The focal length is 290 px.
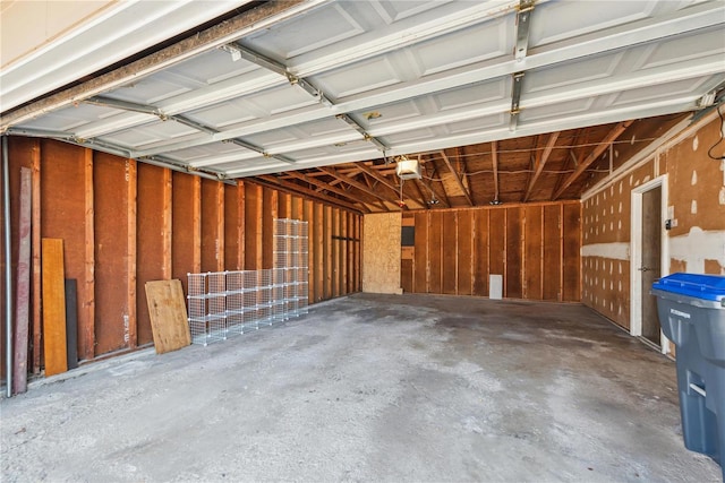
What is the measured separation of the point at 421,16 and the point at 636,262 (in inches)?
195

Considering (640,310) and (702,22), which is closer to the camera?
(702,22)

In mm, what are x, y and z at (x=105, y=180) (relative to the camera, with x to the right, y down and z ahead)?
(-3136, -748, 3525)

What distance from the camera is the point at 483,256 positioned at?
8.80 meters

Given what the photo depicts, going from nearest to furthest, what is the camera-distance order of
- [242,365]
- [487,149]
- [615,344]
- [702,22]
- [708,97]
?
[702,22] < [708,97] < [242,365] < [615,344] < [487,149]

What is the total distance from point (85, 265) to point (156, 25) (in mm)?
3113

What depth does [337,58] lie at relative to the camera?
5.96 feet

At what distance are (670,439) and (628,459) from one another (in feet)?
1.62

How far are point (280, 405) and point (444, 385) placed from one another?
1.52 m

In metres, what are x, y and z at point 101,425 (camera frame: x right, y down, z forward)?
(-1.94, 1.37, 2.14)

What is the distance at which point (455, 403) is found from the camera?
244cm

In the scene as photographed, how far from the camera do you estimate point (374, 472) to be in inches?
65.2

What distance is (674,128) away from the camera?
126 inches

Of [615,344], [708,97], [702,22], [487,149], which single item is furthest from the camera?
[487,149]

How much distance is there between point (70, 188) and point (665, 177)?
6909mm

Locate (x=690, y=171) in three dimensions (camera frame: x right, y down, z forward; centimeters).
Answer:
(339, -73, 298)

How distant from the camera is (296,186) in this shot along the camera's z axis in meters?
6.37

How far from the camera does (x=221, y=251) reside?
4.87 meters

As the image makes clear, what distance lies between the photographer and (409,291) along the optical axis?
969 centimetres

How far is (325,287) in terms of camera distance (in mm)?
7828

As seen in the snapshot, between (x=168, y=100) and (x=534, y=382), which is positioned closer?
(x=168, y=100)

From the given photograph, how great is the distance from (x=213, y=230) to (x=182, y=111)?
271 cm

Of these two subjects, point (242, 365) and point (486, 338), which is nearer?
point (242, 365)
